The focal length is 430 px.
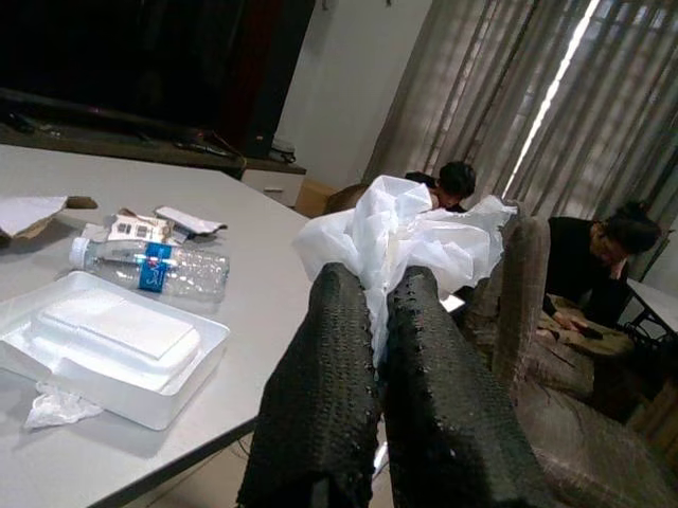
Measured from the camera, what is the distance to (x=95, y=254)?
435 millimetres

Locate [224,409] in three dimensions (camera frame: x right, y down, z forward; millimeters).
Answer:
(-91, 126, 334)

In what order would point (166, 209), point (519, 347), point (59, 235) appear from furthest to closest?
point (519, 347), point (166, 209), point (59, 235)

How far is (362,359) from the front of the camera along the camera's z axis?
2.49 inches

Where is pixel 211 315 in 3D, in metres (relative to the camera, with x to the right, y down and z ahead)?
(-0.136, 0.071, 0.450)

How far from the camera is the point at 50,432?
263mm

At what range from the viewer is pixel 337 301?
0.075 meters

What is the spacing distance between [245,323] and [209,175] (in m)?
0.655

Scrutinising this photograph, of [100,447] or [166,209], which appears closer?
[100,447]

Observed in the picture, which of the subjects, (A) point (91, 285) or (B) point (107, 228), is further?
(B) point (107, 228)

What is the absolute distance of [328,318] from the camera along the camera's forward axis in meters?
0.070

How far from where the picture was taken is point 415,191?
109 millimetres

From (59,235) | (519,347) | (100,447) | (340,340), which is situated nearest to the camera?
(340,340)

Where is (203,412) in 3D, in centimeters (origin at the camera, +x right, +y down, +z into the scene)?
(-10.4, 12.4, 32.3)

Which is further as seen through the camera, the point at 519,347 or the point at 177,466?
the point at 519,347

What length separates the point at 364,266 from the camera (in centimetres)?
9.2

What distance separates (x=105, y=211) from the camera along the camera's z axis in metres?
0.604

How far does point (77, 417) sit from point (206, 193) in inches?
25.24

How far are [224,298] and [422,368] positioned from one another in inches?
17.75

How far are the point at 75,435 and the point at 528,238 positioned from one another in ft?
2.914

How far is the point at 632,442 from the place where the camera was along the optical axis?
1.090 meters

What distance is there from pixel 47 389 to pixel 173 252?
190 mm

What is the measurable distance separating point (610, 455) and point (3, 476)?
3.878 ft
